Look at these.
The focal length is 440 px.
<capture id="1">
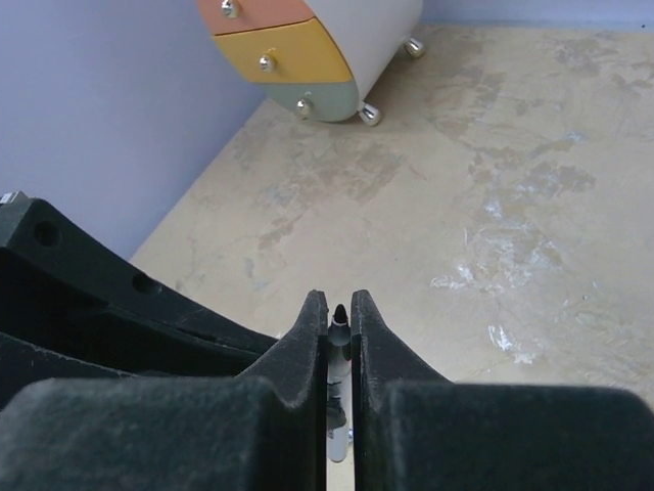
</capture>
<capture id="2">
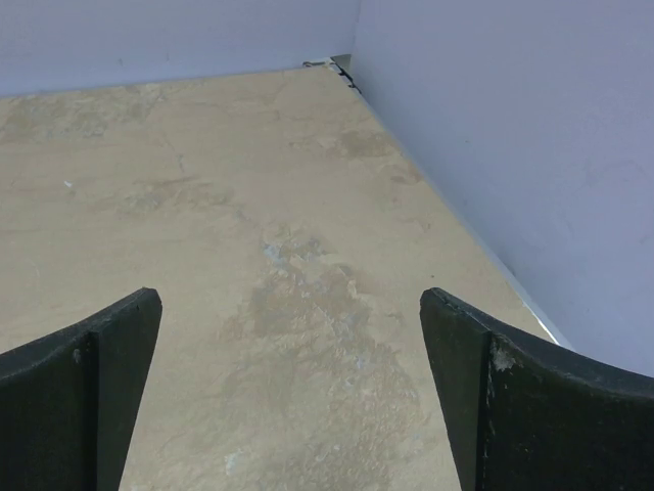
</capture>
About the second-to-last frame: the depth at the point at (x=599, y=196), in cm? Approx. 37.0 cm.
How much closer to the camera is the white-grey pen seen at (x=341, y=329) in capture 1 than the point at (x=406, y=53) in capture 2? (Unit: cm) 33.7 cm.
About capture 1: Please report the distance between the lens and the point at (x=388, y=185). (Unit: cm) Approx. 52.3 cm.
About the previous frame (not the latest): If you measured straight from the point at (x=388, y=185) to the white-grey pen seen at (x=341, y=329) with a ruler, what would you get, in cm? Approx. 42.6 cm.
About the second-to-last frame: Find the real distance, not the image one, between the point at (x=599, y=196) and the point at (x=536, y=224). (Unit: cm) Approx. 5.6 cm.
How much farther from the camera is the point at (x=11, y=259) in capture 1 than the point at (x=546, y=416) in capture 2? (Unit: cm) 4.4 cm.
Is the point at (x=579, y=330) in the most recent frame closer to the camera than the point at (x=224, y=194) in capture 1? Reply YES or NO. YES.
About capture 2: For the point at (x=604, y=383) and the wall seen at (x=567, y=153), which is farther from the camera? The wall seen at (x=567, y=153).
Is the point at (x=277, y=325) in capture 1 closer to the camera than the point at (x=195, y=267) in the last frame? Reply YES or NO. NO.
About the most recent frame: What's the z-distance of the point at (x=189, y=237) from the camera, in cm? Approx. 31.0 cm.
